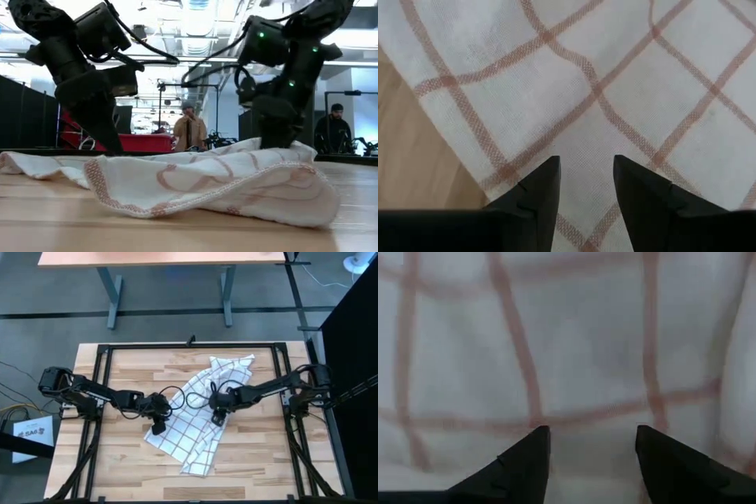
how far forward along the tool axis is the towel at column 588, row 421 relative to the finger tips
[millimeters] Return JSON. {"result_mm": 9}
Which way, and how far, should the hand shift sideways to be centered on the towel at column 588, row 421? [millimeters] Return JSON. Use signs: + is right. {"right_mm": -2}
